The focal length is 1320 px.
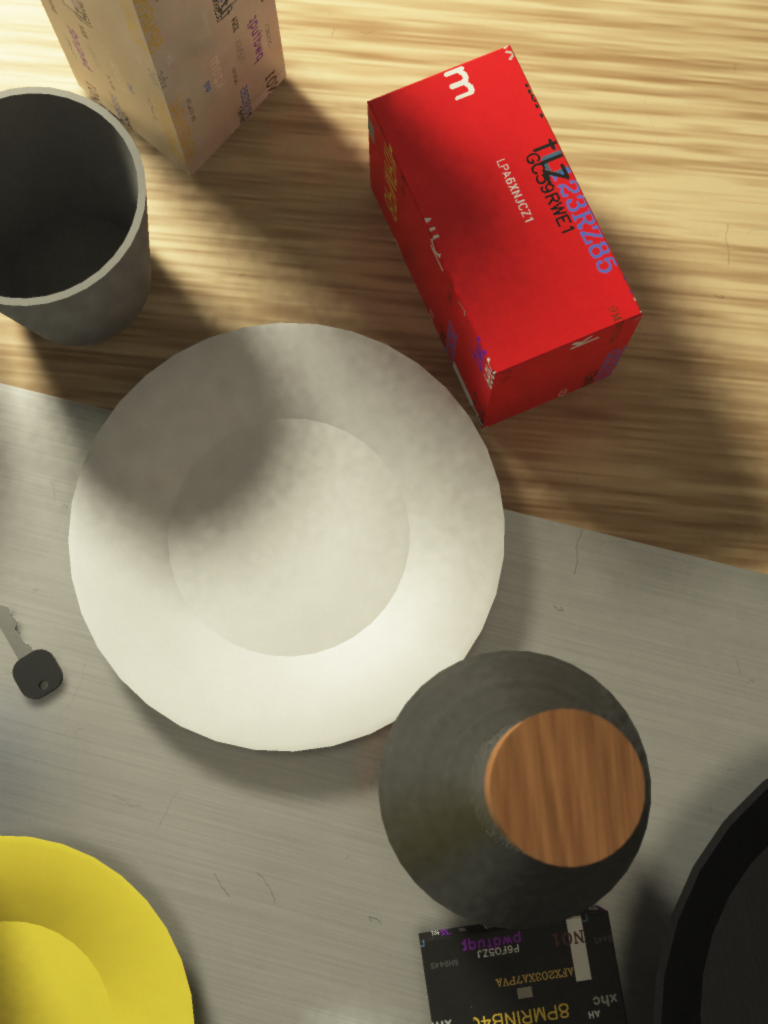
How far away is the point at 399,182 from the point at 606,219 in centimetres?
11.7

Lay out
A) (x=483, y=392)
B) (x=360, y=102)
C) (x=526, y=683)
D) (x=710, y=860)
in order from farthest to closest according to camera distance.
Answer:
(x=360, y=102), (x=483, y=392), (x=710, y=860), (x=526, y=683)

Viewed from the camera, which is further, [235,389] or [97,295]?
[235,389]

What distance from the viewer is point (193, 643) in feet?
1.82

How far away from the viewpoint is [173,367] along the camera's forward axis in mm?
572

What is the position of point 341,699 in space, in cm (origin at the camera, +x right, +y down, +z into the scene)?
(-1.8, 7.7, 54.6)

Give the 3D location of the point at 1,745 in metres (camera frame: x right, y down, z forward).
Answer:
(-0.160, 0.098, 0.556)

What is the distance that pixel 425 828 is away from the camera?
0.34 m

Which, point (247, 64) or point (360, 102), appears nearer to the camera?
point (247, 64)

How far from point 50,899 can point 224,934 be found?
0.07m

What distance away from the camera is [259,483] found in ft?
1.88

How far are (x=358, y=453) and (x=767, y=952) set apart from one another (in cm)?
26.5

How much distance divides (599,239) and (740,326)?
108 millimetres

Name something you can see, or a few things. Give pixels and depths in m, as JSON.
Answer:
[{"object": "bottle", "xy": [530, 786], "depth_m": 0.256}, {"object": "key", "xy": [30, 661], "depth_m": 0.560}]

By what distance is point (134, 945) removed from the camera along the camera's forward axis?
0.53 metres

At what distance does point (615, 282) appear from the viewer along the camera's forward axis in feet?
1.68

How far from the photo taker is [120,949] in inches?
20.80

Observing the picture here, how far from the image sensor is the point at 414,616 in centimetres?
55.6
